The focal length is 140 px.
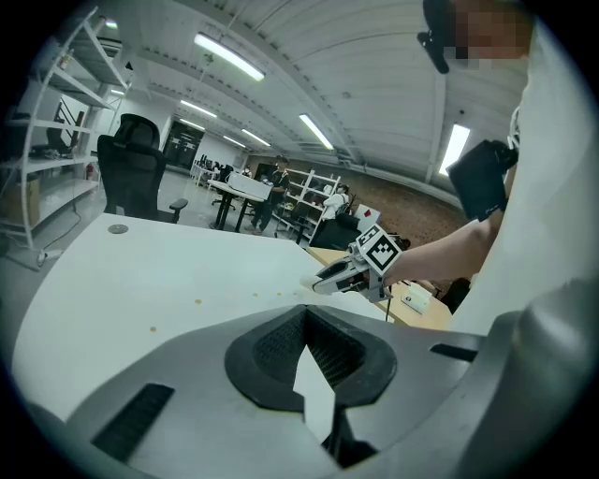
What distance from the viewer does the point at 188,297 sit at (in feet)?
0.64

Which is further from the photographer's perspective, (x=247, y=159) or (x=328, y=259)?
(x=247, y=159)

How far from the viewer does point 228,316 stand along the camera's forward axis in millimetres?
207

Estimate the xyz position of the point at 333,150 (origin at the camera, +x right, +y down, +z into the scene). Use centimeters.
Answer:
(87.7, -244.5, 357.0)

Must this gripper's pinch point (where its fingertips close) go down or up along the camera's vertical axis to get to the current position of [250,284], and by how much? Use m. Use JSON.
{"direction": "down", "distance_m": 0.058}

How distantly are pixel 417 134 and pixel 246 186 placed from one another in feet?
9.73

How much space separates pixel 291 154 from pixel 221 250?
5311 mm

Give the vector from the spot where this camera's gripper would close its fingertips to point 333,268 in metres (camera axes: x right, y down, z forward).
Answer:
(0.067, 0.024, 0.223)

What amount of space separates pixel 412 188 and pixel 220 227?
13.980 feet

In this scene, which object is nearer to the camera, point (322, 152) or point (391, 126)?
point (391, 126)

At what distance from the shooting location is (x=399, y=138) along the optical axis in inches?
79.58

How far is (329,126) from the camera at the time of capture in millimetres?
2649

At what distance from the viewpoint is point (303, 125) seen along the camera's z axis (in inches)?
121.56

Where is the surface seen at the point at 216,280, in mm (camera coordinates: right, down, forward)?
(-184, 93, 270)

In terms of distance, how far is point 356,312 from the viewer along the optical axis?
37.4 cm

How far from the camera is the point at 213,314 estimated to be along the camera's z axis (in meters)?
0.20

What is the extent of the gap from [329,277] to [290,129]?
15.042ft

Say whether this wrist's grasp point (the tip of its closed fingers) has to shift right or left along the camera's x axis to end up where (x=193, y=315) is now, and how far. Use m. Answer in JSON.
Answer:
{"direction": "left", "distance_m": 0.179}

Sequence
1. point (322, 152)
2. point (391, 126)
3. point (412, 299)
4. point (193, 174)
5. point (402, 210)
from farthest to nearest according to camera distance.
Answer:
point (193, 174) > point (322, 152) > point (402, 210) > point (391, 126) > point (412, 299)

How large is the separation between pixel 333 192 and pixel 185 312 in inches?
151.46

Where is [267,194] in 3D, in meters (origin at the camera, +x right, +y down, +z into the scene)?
(-0.586, -0.719, 2.274)

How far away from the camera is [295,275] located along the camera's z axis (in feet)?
1.45

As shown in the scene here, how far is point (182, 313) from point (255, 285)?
0.17 metres

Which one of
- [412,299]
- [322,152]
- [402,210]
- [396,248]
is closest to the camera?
[396,248]

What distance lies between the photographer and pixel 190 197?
301.7cm

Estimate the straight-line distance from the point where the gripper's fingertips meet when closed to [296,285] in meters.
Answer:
0.29

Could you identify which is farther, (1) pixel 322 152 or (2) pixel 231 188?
(1) pixel 322 152
